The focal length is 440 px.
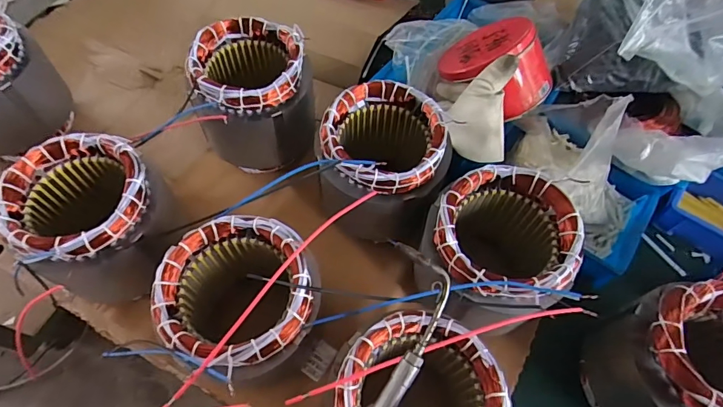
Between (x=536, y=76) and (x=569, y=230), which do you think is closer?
(x=569, y=230)

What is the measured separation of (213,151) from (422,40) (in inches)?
13.84

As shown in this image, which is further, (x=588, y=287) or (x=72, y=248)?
(x=588, y=287)

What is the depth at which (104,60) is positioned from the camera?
0.729 meters

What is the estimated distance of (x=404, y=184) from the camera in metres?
0.457

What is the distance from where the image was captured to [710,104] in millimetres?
584

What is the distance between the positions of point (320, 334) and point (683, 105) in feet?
1.909

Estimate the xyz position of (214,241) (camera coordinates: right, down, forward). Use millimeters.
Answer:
(-147, 38, 438)

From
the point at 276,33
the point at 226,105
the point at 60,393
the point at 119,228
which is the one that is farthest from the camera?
the point at 60,393

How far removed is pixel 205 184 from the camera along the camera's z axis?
62.0 centimetres

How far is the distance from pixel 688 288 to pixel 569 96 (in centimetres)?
33.4

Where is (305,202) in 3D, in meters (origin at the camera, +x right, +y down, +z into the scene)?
(-0.079, -0.001, 0.614)

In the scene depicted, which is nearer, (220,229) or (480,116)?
(220,229)

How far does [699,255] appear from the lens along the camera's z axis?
0.595 metres

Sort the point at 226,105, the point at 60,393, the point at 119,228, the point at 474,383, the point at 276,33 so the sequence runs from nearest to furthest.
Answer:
the point at 474,383 < the point at 119,228 < the point at 226,105 < the point at 276,33 < the point at 60,393

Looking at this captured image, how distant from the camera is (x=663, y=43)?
0.529 meters

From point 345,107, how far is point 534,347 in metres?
0.364

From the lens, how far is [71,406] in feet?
3.911

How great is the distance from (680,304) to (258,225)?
393mm

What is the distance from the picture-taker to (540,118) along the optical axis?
58.5cm

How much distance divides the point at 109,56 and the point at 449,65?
56.0cm

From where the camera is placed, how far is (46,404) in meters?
1.195

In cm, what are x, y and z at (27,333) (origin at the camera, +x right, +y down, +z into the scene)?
(-82.1, 32.0, 107.5)
